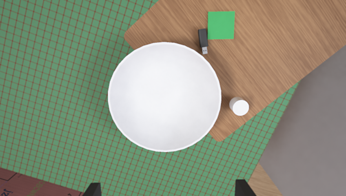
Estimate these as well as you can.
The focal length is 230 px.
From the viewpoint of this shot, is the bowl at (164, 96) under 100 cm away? yes
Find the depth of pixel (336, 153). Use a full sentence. Pixel (336, 153) has a depth from the camera of 65.6 cm.
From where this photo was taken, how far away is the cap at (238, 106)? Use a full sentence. From the lens, the cap at (238, 106) is about 40.1 cm away.
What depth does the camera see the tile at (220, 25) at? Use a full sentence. The distance between the lens and the tile at (220, 25) is 38.8 cm.
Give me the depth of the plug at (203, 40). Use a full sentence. From the look of it, the plug at (203, 40) is 38.5 cm from the camera.
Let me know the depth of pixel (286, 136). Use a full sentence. The camera is separated from pixel (286, 136) by 89.9 cm.
